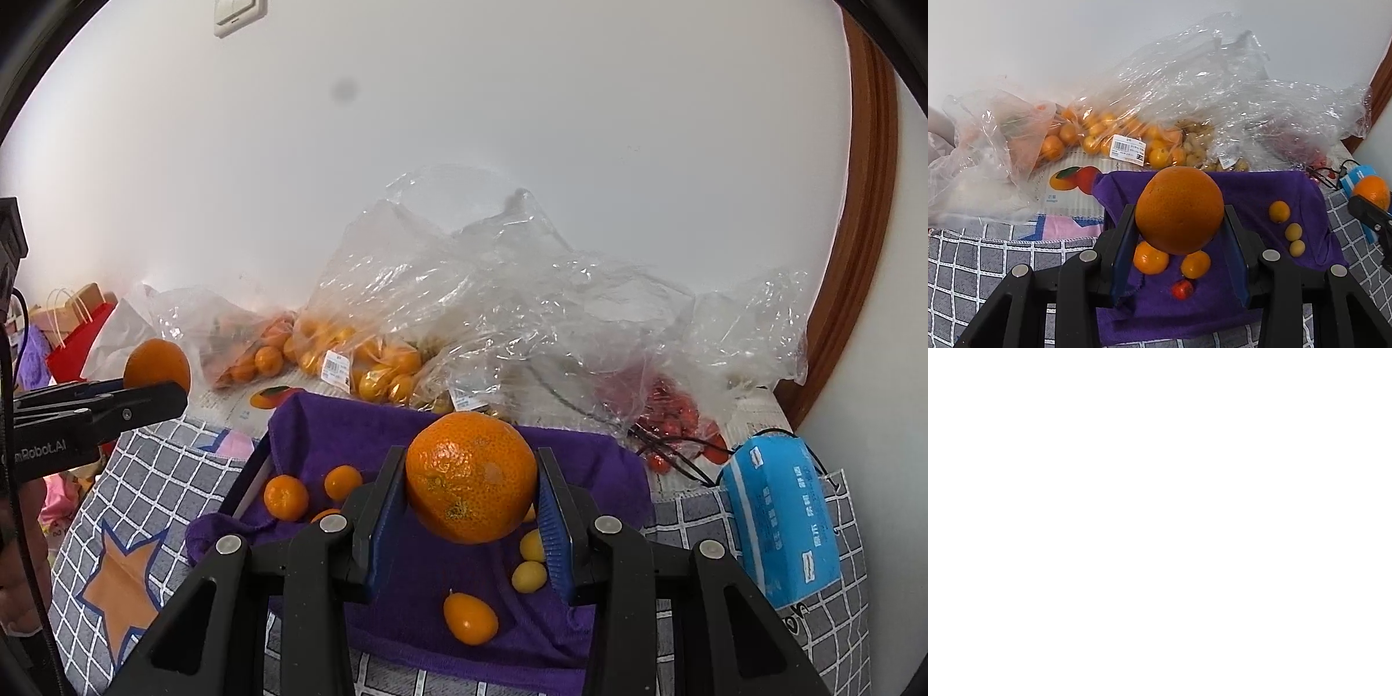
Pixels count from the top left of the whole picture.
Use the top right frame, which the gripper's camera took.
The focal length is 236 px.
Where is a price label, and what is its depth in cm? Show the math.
Pixel: (1128, 151)
Edge pixels: (1110, 145), (1145, 154)
Apparent size = √((1145 − 1110)² + (154 − 145)²) = 36 px
Physical size ≈ 5.6 cm
Depth = focal length × physical size / apparent size = 236 × 5.6 / 36 = 36.7 cm
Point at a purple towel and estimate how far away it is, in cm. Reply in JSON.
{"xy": [1259, 192], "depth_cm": 35.5}
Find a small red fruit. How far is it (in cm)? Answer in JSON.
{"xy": [1183, 289], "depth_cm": 22.6}
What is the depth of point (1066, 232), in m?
0.264
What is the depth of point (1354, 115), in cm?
40.8
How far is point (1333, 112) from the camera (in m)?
0.241
